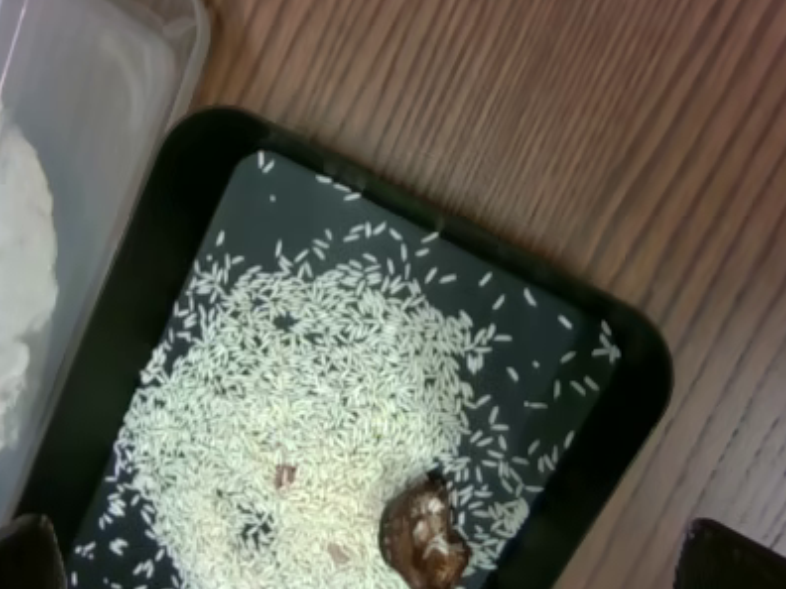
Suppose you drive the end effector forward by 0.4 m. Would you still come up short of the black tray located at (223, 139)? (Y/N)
N
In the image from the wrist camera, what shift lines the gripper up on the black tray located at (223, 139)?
0.055 m to the left and 0.031 m up to line up with the black tray located at (223, 139).
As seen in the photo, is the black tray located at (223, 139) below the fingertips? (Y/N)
N.
